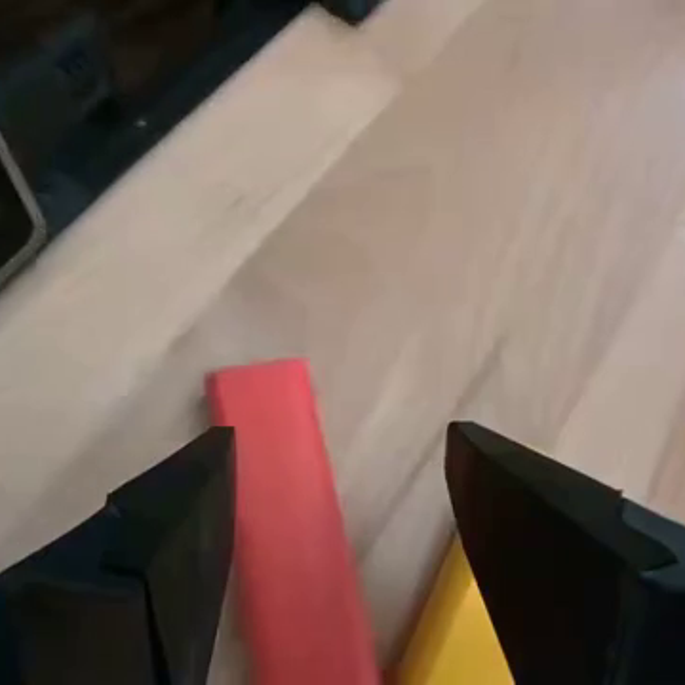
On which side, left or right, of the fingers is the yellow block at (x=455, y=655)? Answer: right
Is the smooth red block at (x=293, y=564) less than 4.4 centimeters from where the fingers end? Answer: yep
